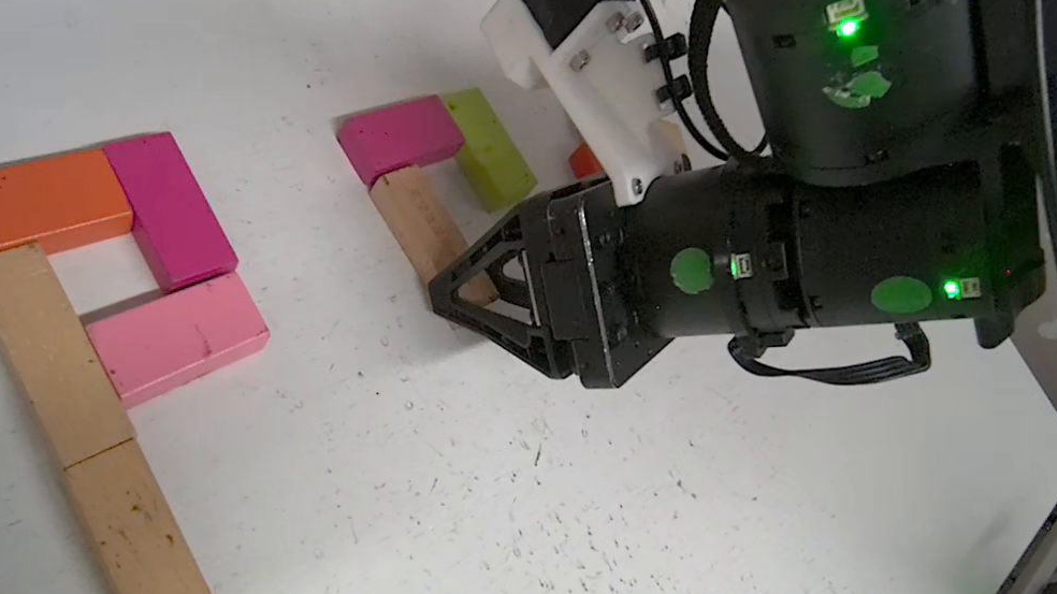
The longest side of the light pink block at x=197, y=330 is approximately 57 mm.
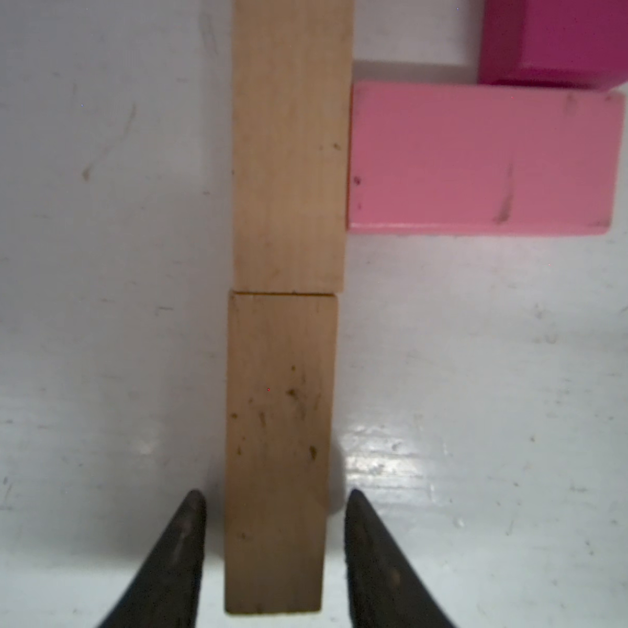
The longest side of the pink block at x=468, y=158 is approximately 59 mm.
